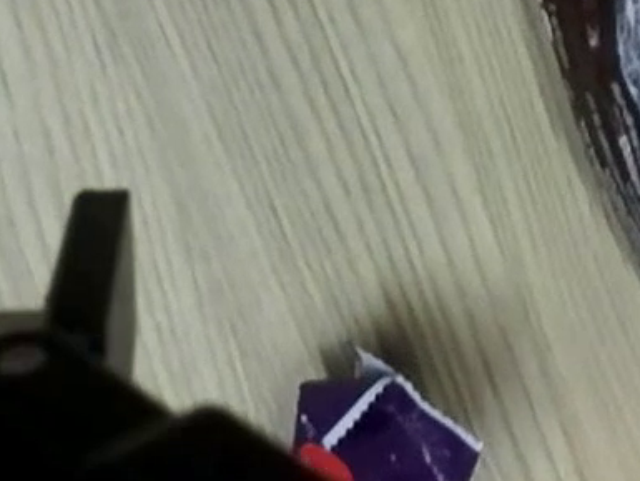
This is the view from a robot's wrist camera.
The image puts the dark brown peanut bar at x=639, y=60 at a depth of 9.9 inches.
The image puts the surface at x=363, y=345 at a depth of 12.4 inches.
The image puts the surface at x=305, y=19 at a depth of 11.4 inches.
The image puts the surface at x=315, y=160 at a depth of 11.9 inches.
